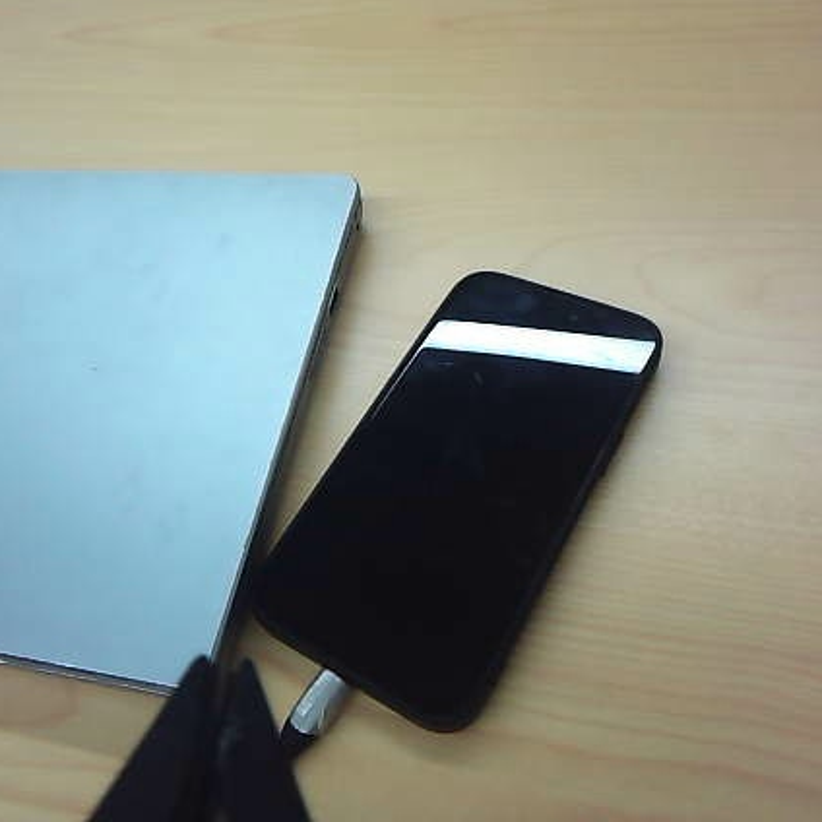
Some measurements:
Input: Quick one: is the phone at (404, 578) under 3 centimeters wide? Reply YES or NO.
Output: NO.
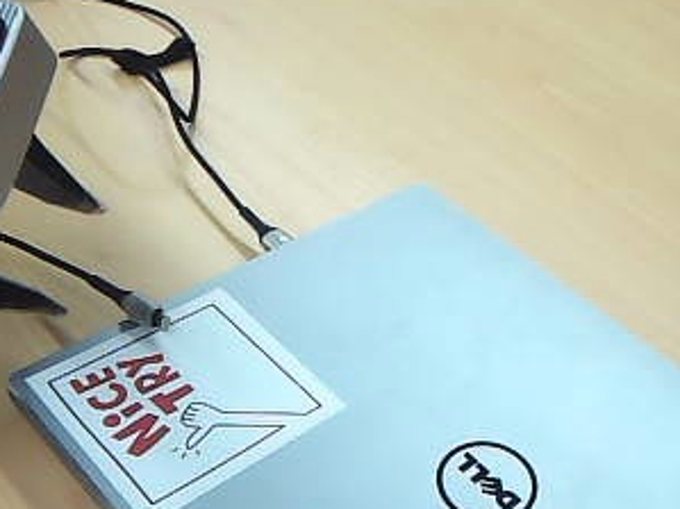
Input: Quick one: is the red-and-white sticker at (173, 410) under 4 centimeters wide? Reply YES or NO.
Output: NO.
